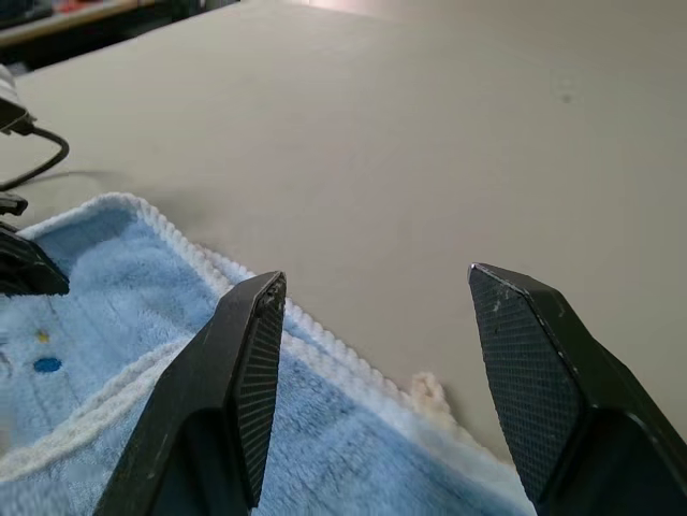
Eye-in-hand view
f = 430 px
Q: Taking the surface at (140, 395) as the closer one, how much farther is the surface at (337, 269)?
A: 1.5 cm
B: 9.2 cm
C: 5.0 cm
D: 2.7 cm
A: C
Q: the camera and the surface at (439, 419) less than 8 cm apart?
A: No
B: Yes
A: A
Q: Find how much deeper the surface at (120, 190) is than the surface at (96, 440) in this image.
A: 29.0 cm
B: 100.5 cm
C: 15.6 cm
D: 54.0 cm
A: C
